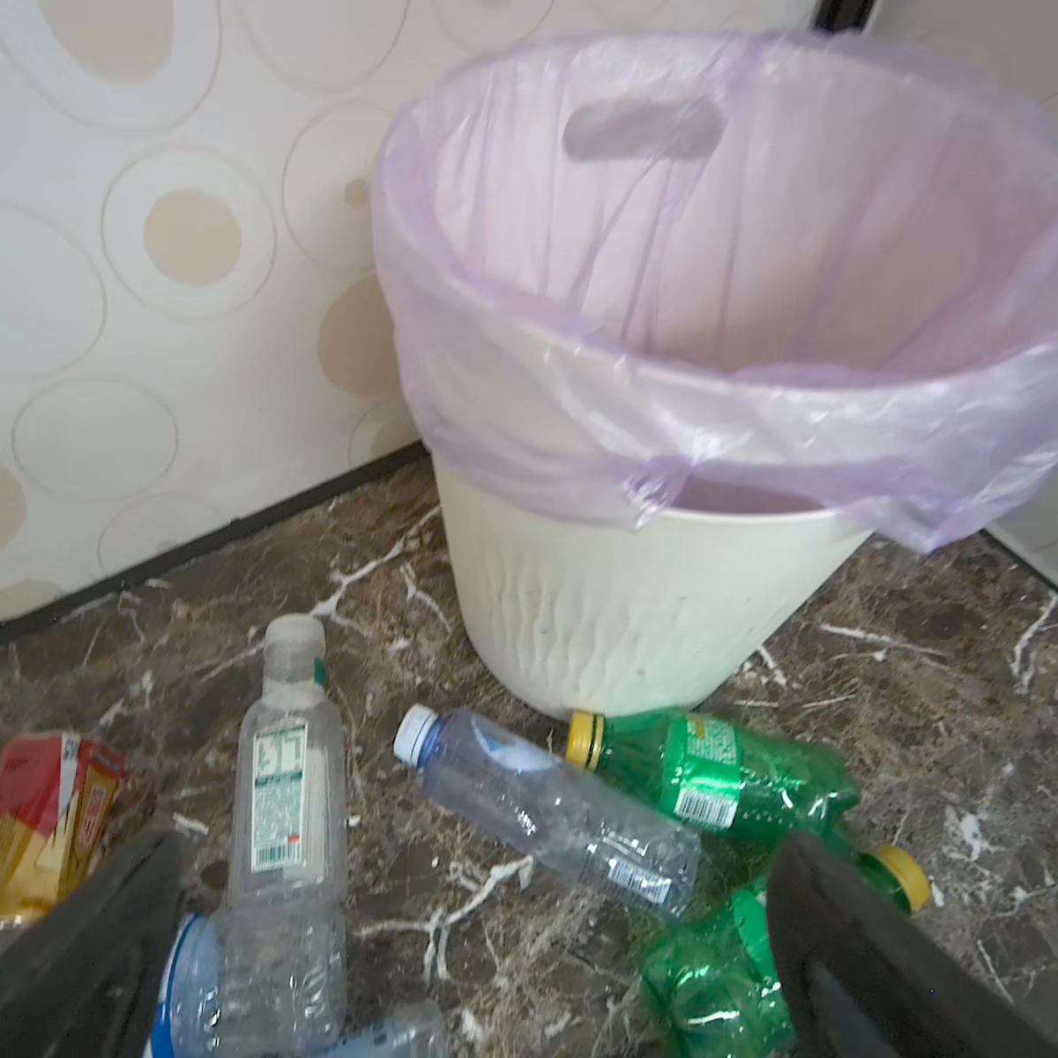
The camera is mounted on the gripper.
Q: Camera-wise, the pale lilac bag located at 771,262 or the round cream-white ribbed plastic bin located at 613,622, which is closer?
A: The round cream-white ribbed plastic bin.
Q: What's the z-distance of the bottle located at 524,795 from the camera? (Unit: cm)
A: 33.4 cm.
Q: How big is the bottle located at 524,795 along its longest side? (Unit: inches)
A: 7.1 in.
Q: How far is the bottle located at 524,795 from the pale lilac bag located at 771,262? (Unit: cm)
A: 32.7 cm.
